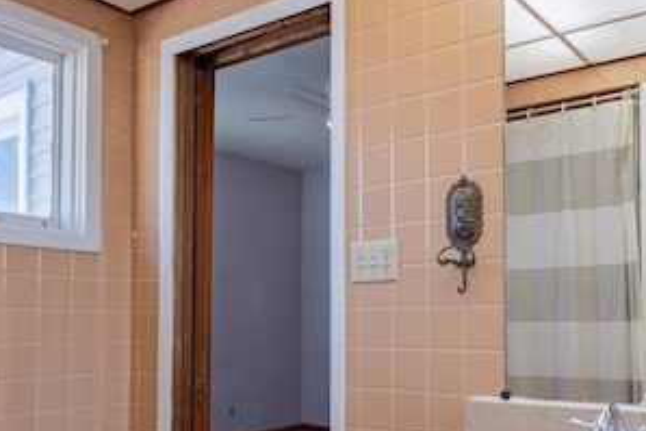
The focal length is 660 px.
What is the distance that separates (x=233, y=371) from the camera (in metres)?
5.50

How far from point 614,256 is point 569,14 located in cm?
61

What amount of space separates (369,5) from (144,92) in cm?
102

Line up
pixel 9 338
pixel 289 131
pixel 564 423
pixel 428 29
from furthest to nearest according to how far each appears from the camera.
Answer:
pixel 289 131 → pixel 9 338 → pixel 428 29 → pixel 564 423

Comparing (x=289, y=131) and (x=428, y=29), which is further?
(x=289, y=131)

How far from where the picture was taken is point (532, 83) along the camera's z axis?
64.6 inches

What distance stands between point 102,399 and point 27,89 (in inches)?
43.7

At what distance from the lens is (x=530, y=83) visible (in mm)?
1641

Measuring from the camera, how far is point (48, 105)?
2.53m

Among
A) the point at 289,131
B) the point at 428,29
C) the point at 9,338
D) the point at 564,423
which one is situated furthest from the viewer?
the point at 289,131

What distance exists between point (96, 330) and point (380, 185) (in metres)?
1.21

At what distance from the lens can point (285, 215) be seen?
6.18 meters

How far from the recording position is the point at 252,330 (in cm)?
570

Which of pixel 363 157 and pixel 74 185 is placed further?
pixel 74 185

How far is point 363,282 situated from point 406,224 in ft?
0.70

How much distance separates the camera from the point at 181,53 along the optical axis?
2.50 meters

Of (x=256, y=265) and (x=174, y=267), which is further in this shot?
(x=256, y=265)

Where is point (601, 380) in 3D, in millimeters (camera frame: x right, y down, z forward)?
(649, 381, 1425)

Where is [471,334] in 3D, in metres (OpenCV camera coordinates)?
(0.38, 0.30, 1.62)

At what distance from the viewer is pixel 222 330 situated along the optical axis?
17.9 feet

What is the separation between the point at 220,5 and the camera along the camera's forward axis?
2.38 m

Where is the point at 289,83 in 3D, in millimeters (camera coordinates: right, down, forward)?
(-172, -750, 4046)

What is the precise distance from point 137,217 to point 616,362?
1.79 meters
